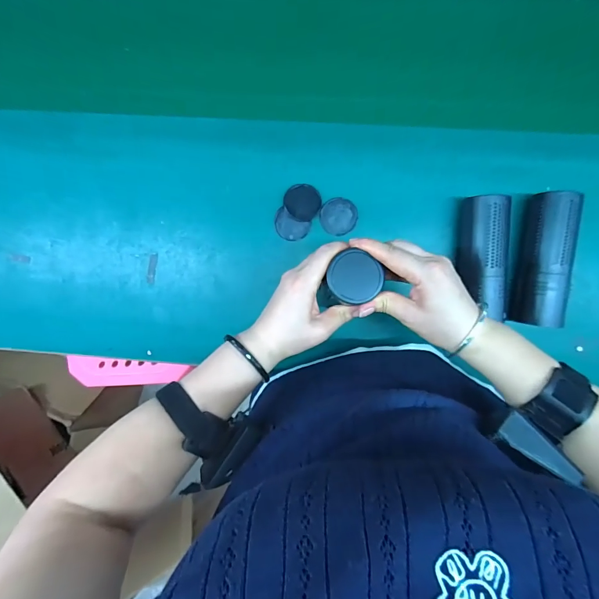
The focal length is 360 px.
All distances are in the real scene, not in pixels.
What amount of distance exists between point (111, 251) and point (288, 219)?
262mm

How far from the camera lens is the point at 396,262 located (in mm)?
323

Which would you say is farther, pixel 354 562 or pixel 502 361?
pixel 502 361

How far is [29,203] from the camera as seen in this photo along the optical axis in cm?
52.9

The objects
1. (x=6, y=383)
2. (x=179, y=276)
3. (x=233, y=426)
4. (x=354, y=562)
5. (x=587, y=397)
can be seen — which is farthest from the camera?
(x=6, y=383)

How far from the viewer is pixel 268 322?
13.82 inches

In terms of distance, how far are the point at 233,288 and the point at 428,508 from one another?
1.330ft

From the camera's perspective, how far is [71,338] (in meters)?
0.55

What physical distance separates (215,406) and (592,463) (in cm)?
29.7

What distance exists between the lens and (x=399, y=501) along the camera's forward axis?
0.514ft

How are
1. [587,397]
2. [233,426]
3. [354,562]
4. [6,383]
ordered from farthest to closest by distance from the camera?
[6,383], [233,426], [587,397], [354,562]

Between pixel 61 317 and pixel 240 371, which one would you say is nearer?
pixel 240 371

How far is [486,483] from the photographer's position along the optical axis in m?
0.17

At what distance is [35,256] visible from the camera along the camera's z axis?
540mm

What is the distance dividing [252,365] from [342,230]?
253 mm

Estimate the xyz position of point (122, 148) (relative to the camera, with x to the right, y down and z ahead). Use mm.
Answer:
(-244, -207, 500)

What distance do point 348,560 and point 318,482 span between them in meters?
0.04

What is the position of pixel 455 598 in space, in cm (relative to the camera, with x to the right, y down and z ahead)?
(5.9, 11.4, 13.8)

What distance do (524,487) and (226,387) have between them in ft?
0.76

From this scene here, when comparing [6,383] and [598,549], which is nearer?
[598,549]

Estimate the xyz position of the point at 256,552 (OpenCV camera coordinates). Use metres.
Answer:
(-0.017, 0.100, 0.144)

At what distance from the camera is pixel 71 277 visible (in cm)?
53.5

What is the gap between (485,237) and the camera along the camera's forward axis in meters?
0.44
